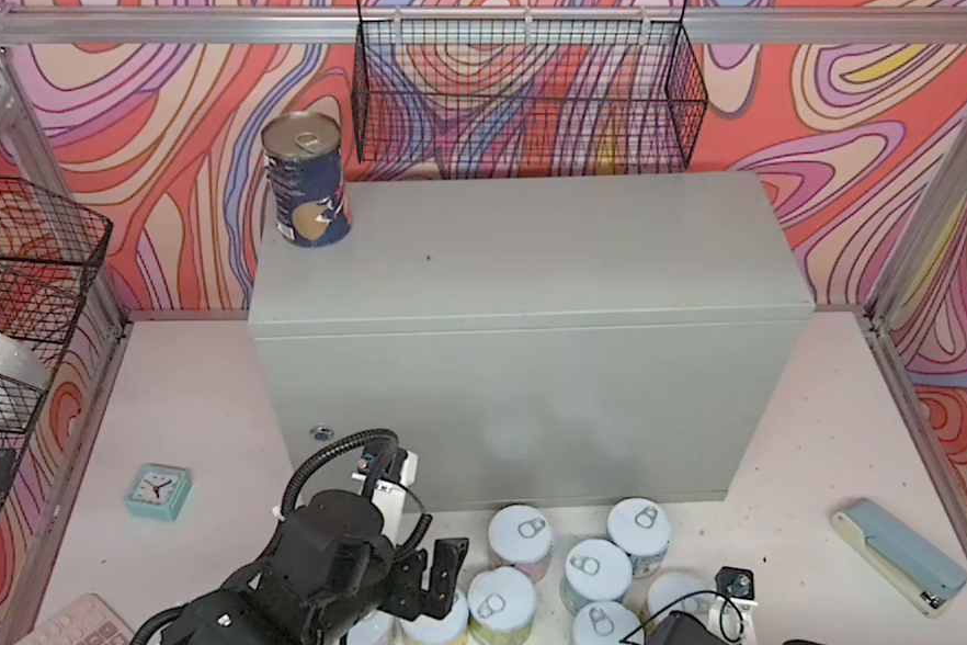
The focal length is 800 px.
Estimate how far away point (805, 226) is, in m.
1.174
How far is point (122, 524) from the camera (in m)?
1.000
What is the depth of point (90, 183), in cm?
108.1
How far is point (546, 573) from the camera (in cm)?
95.8
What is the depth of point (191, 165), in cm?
107.4
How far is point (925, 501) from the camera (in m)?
1.040
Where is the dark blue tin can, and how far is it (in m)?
(303, 149), 0.734 m
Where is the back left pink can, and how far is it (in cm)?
(520, 535), 92.9 cm
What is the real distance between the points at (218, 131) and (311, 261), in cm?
35.6
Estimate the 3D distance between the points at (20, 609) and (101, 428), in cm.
25.1
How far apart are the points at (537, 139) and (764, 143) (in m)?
0.301
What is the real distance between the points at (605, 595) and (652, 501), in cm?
13.2
